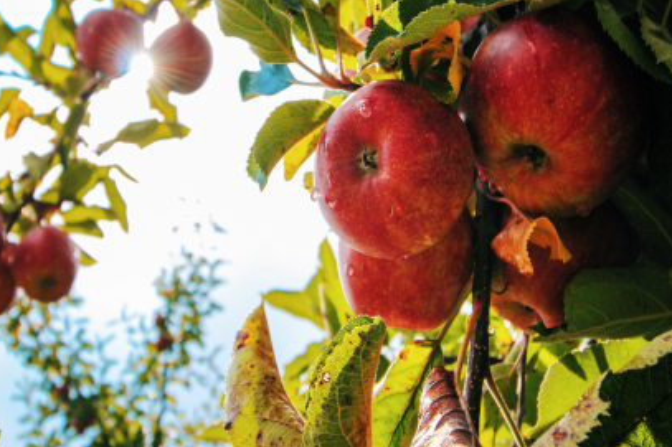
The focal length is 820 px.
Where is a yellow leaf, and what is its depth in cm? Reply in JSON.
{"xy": [525, 235], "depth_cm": 32.0}
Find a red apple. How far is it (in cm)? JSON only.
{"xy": [553, 112], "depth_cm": 32.8}
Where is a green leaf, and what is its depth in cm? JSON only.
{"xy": [261, 411], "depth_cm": 30.6}
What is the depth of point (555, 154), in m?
0.332
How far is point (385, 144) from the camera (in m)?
0.333
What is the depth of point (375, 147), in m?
0.338
